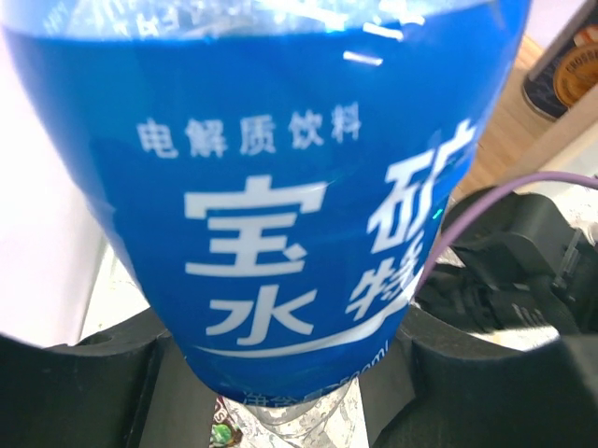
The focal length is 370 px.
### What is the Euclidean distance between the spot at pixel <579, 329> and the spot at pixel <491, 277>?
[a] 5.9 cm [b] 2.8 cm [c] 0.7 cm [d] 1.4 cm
a

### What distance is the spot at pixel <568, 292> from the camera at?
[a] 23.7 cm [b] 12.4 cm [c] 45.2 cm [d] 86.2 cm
a

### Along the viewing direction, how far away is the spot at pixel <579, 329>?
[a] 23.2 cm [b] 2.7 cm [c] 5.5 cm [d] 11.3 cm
a

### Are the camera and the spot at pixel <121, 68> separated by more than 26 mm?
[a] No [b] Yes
b

